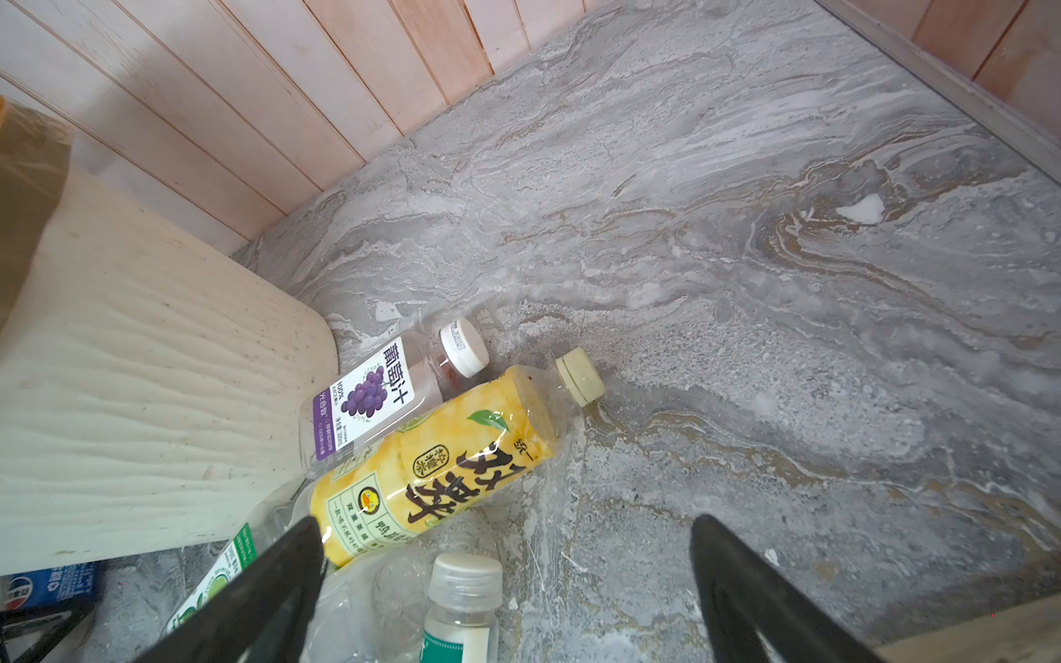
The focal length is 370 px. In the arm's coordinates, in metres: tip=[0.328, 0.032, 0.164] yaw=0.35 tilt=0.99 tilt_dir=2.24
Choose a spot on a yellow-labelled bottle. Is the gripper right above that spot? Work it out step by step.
Yellow-labelled bottle: pixel (437, 459)
Where the gripper would land: (612, 523)
Error right in the picture ~ -0.083 m
Error up in the picture ~ 0.032 m
Picture right, in the arm's axes = (cos(yaw), sin(yaw)) = (cos(0.35), sin(0.35)) = (0.939, 0.343)
Picture up, in the arm's axes = (-sin(yaw), cos(yaw)) = (-0.343, 0.939)
Move = error right * picture right + error up * picture up = -0.083 * (0.939, 0.343) + 0.032 * (-0.343, 0.939) = (-0.089, 0.002) m
New position = tip + move = (0.328, 0.032) + (-0.089, 0.002) = (0.239, 0.034) m
Distance to move = sqrt((-0.089)**2 + 0.002**2) = 0.089 m
Lined up (within 0.02 m)? 0.089 >= 0.02, so no
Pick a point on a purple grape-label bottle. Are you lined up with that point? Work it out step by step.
Purple grape-label bottle: pixel (368, 395)
Where the gripper would land: (612, 523)
Error right in the picture ~ -0.161 m
Error up in the picture ~ 0.082 m
Picture right, in the arm's axes = (cos(yaw), sin(yaw)) = (cos(0.35), sin(0.35)) = (0.939, 0.343)
Picture up, in the arm's axes = (-sin(yaw), cos(yaw)) = (-0.343, 0.939)
Move = error right * picture right + error up * picture up = -0.161 * (0.939, 0.343) + 0.082 * (-0.343, 0.939) = (-0.179, 0.022) m
New position = tip + move = (0.328, 0.032) + (-0.179, 0.022) = (0.149, 0.054) m
Distance to move = sqrt((-0.179)**2 + 0.022**2) = 0.180 m
Lined up (within 0.02 m)? 0.180 >= 0.02, so no
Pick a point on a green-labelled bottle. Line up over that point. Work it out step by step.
Green-labelled bottle: pixel (462, 608)
Where the gripper would land: (612, 523)
Error right in the picture ~ -0.074 m
Error up in the picture ~ -0.036 m
Picture right, in the arm's axes = (cos(yaw), sin(yaw)) = (cos(0.35), sin(0.35)) = (0.939, 0.343)
Picture up, in the arm's axes = (-sin(yaw), cos(yaw)) = (-0.343, 0.939)
Move = error right * picture right + error up * picture up = -0.074 * (0.939, 0.343) + (-0.036) * (-0.343, 0.939) = (-0.057, -0.059) m
New position = tip + move = (0.328, 0.032) + (-0.057, -0.059) = (0.271, -0.027) m
Distance to move = sqrt((-0.057)**2 + (-0.059)**2) = 0.082 m
Lined up before the move (within 0.02 m)? 0.082 >= 0.02, so no
